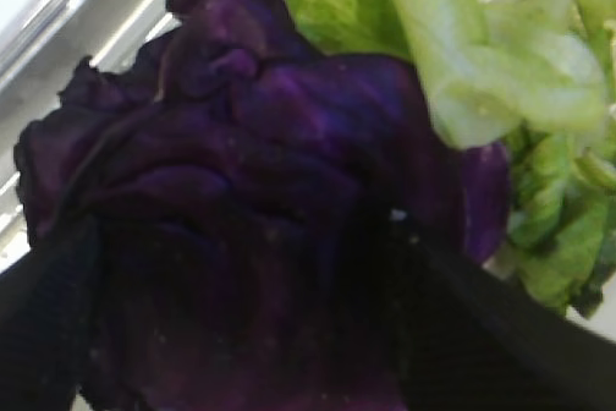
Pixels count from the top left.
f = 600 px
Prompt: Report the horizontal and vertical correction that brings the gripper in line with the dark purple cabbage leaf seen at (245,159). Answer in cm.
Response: 0.1 to the right, then 2.4 up

